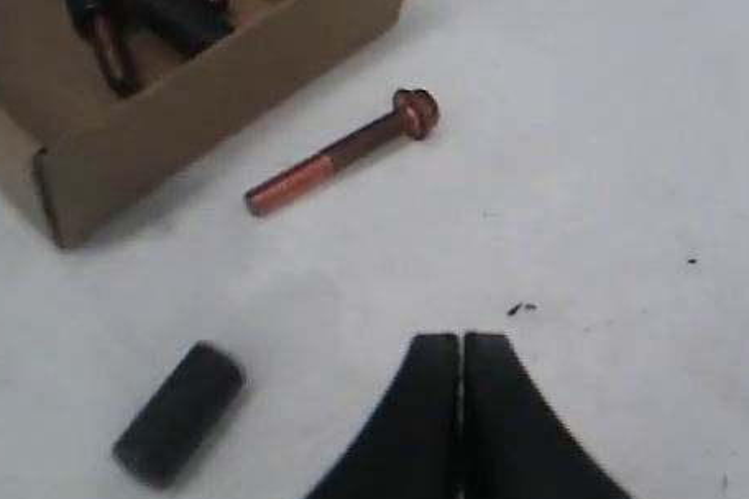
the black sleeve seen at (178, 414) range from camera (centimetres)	22
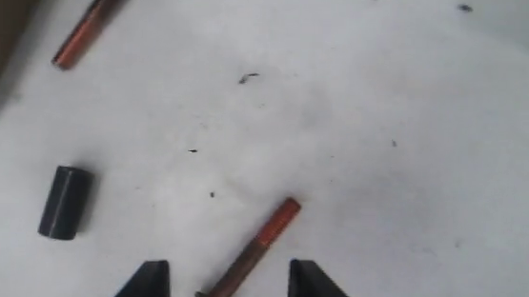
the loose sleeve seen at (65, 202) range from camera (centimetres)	22
